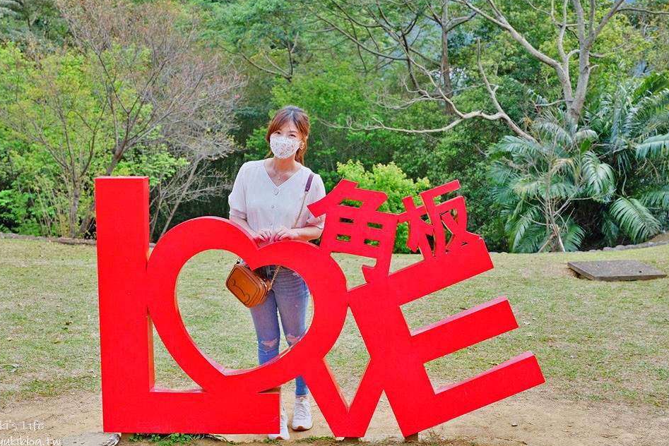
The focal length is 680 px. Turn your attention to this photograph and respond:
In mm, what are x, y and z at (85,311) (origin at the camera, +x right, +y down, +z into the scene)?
(-2514, 894, 6827)

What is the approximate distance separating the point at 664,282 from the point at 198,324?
16.7 ft

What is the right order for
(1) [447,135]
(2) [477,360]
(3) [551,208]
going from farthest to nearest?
(1) [447,135] > (3) [551,208] > (2) [477,360]

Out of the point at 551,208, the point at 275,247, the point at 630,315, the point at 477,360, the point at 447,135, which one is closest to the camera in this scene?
the point at 275,247

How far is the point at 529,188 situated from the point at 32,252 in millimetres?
8928

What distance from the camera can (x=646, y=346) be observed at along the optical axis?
5.58 m

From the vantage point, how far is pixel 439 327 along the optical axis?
11.6ft

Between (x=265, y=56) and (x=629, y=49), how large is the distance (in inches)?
423

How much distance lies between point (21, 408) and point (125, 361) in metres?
1.29

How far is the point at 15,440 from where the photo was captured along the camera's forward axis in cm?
388

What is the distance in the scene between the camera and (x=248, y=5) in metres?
20.6

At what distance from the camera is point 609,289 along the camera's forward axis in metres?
7.40

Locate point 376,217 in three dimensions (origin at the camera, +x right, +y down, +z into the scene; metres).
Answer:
(0.22, -0.03, 3.51)

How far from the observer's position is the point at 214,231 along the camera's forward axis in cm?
352

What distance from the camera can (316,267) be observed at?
3.49 metres

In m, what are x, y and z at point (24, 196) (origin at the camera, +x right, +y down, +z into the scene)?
(-7.10, -0.61, 15.50)

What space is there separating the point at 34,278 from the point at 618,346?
21.2 feet

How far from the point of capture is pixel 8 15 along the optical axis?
2024 centimetres

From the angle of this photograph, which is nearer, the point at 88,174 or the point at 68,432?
the point at 68,432

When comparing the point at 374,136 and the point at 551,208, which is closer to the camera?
the point at 551,208

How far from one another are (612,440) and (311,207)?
7.16 ft

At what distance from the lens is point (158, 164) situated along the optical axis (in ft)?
51.6

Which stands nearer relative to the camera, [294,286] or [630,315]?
[294,286]
